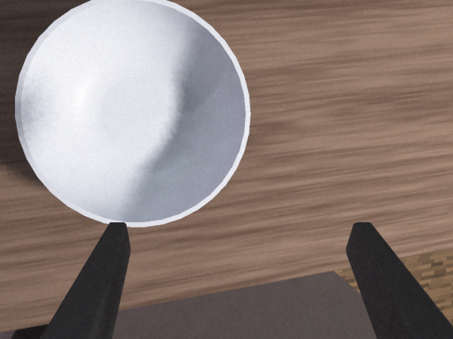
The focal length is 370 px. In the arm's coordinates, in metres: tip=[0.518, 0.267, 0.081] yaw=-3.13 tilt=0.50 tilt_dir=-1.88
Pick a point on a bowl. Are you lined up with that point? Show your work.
Bowl: at (133, 110)
Where the gripper would land: (195, 177)
Error right in the image ≈ -0.040 m
Error up in the image ≈ 0.044 m
Image right, in the arm's axes = (cos(yaw), sin(yaw)) = (cos(-3.13), sin(-3.13)) = (-1.000, -0.012)
Image up, in the arm's axes = (-sin(yaw), cos(yaw)) = (0.012, -1.000)
Move = error right * image right + error up * image up = -0.040 * (-1.000, -0.012) + 0.044 * (0.012, -1.000) = (0.041, -0.044) m
New position = tip + move = (0.518, 0.267) + (0.041, -0.044) = (0.559, 0.223) m
Distance to move = sqrt(0.041^2 + (-0.044)^2) = 0.060 m
Lined up (within 0.02 m)? 0.060 >= 0.02, so no
